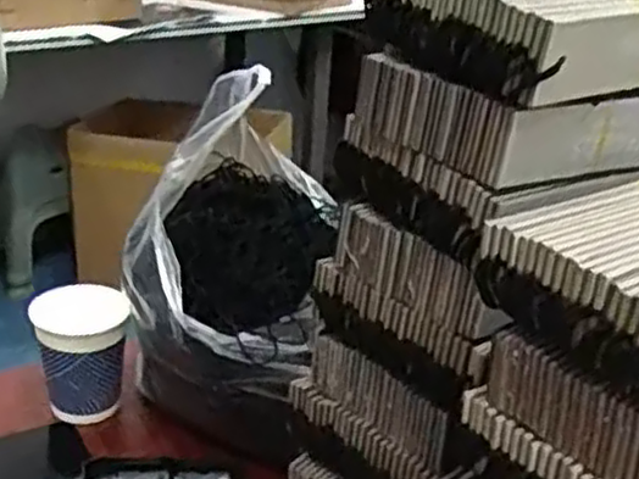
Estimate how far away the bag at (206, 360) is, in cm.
60.8
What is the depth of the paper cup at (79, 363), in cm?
67.0
